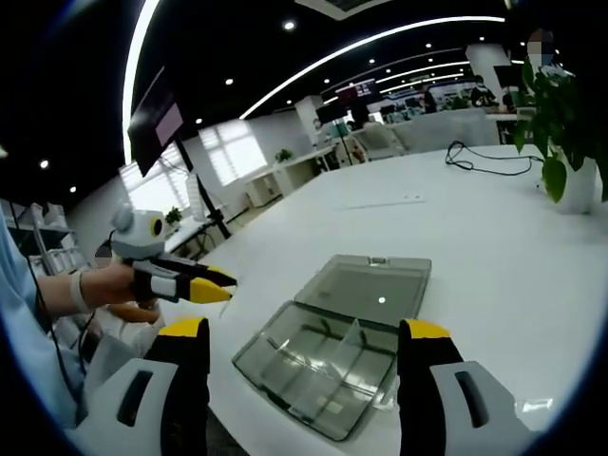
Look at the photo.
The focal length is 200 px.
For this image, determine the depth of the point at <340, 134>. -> Approximately 3.35 m.
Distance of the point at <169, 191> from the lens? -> Approximately 3.86 m.
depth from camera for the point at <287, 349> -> Approximately 0.24 m.
